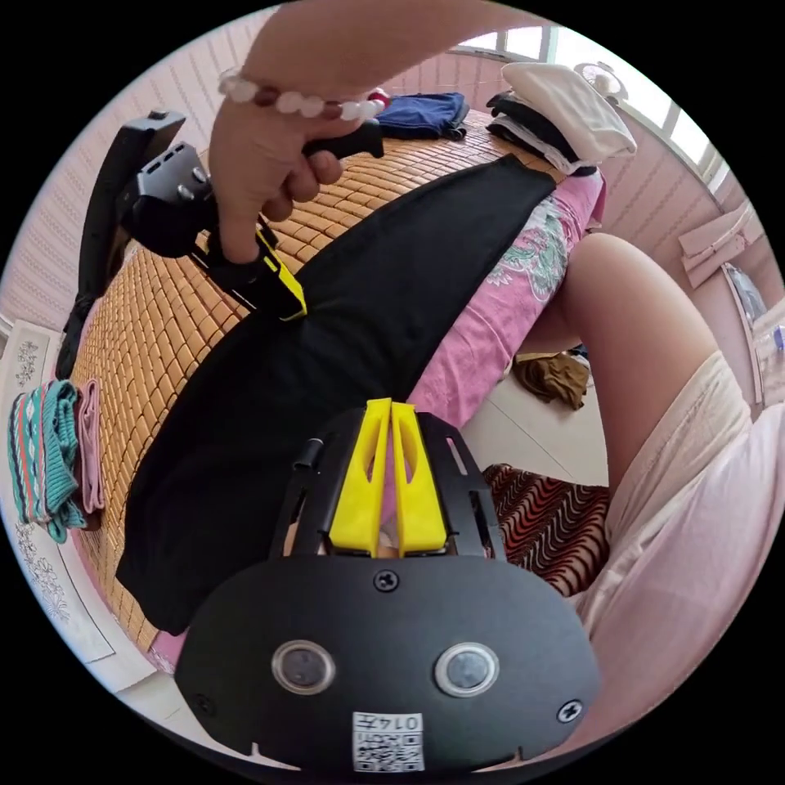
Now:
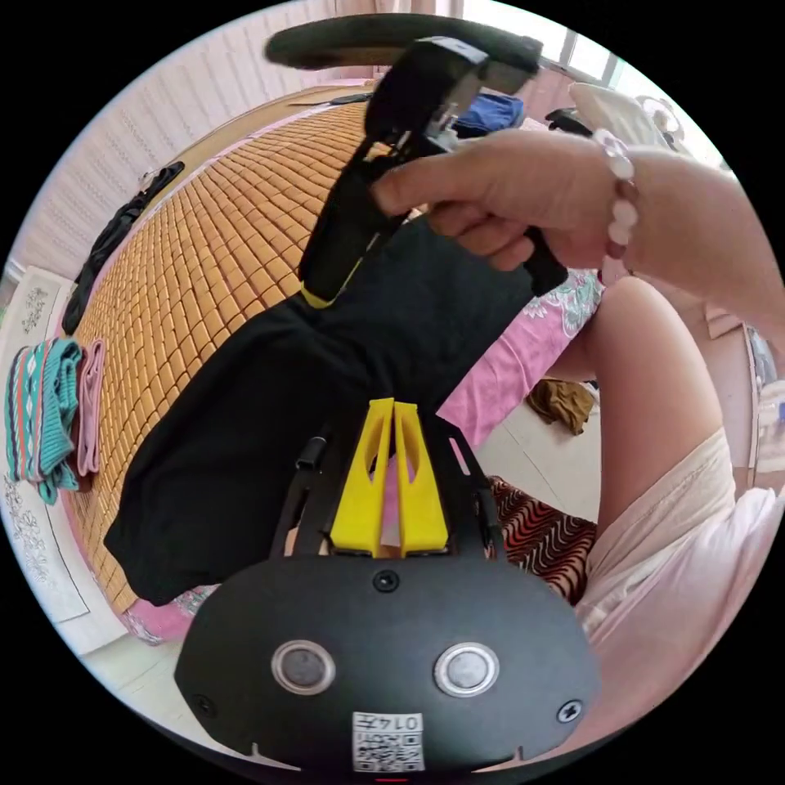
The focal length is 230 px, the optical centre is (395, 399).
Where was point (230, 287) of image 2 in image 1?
[208, 308]
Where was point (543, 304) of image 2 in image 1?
[506, 271]
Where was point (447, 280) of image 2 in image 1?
[406, 263]
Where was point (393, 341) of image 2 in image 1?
[361, 327]
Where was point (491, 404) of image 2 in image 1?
[470, 374]
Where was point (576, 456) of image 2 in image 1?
[579, 429]
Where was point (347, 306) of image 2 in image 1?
[315, 307]
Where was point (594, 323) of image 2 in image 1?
[566, 286]
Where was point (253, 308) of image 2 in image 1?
[229, 323]
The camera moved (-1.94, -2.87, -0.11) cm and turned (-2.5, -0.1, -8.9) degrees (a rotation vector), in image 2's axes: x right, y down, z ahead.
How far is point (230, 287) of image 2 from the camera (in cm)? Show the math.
Same point in image 1: (208, 308)
Lens distortion: too large to triangulate
Depth by eye: about 24.0 cm
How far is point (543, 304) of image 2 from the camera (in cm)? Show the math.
Same point in image 1: (506, 271)
Lens distortion: too large to triangulate
Depth by eye: about 23.7 cm
